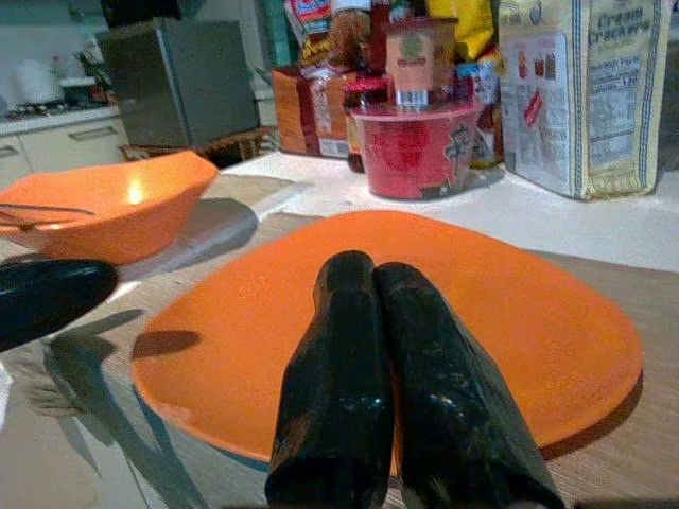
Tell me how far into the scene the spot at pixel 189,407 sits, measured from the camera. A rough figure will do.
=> 174 mm
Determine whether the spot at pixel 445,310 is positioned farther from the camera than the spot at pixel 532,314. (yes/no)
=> no
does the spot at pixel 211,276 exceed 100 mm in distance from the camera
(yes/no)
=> yes
